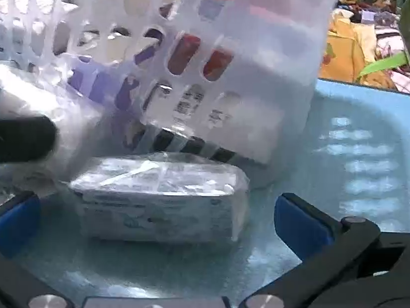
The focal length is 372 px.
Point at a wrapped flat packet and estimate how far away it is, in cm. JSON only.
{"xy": [164, 199], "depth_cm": 12.2}
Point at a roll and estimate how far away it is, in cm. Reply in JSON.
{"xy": [23, 94], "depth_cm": 16.9}
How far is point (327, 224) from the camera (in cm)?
9.1
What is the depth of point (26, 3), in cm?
16.7
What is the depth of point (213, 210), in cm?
12.3
